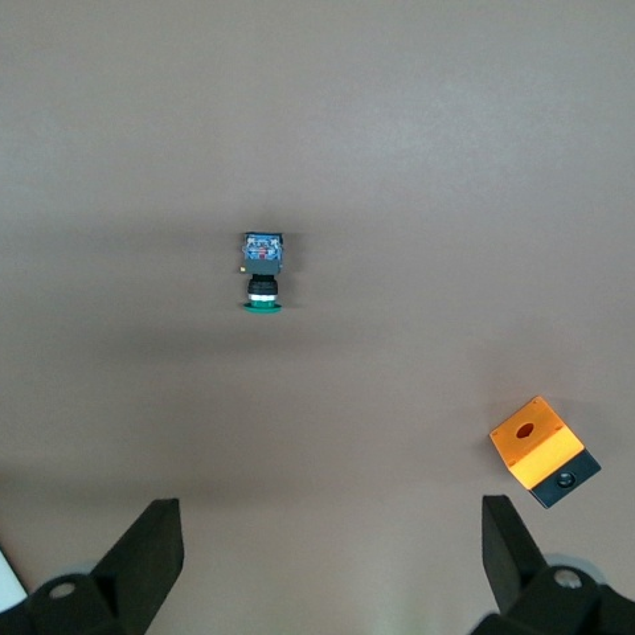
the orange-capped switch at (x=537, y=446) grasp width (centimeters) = 9.3
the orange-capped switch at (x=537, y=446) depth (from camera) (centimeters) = 50.4
